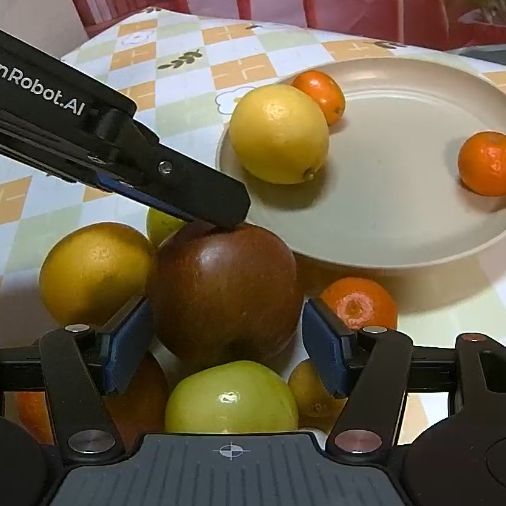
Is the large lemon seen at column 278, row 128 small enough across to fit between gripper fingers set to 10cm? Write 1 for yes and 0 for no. 1
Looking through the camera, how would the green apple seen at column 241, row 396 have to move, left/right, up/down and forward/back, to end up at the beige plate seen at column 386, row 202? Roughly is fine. 8cm to the right, 6cm up and 10cm forward
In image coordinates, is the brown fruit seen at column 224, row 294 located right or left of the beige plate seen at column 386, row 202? left
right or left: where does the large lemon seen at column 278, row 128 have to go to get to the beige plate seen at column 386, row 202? right
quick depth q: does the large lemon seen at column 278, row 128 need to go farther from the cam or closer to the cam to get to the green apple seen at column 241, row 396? closer
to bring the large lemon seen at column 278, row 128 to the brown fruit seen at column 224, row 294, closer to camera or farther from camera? closer
